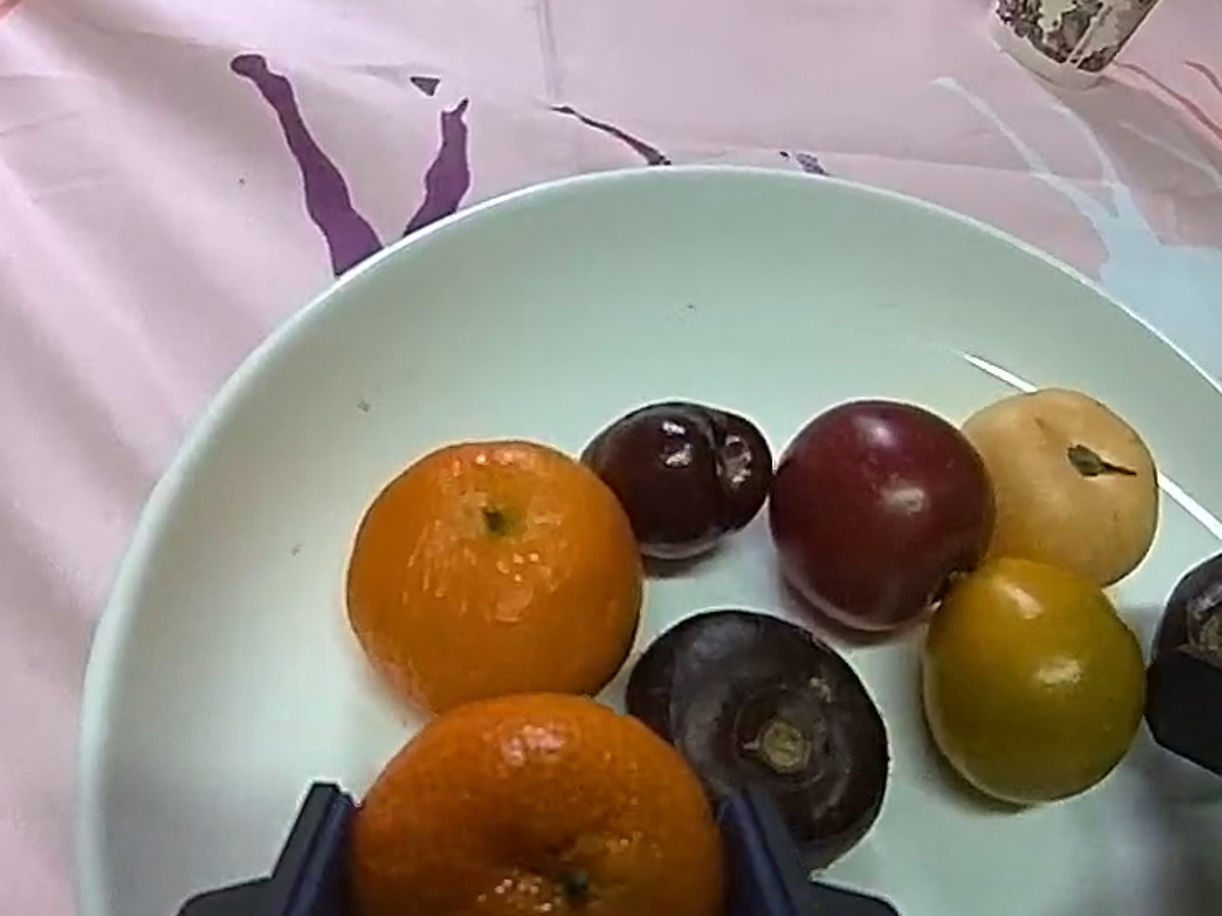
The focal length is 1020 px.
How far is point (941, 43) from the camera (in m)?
0.326
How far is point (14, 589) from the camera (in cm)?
17.0
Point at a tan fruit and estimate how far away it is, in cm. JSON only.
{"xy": [1060, 486], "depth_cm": 17.2}
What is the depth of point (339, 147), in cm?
23.9
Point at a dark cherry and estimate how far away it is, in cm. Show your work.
Position in the image: (680, 478)
Edge pixels: (647, 406), (728, 536)
Apparent size = √((728 − 647)² + (536 − 406)²) = 153 px
True size ≈ 2.6 cm
Depth = focal length × true size ÷ apparent size = 1020 × 2.6 ÷ 153 = 17.3 cm
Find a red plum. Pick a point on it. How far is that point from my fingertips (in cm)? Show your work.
Where the fingertips would meet: pixel (534, 812), depth ≈ 13.1 cm
Red plum: pixel (883, 516), depth ≈ 15.9 cm
Forward = object depth − fingertip depth = 15.9 − 13.1 = 2.8 cm
Right of the fingertips ≈ 5.7 cm
Down from the fingertips ≈ -4.0 cm
Distance = √(forward² + right² + down²) = √(2.8² + 5.7² + (-4.0)²) = 7.5 cm
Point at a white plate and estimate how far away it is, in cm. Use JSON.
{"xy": [205, 558], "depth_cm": 14.8}
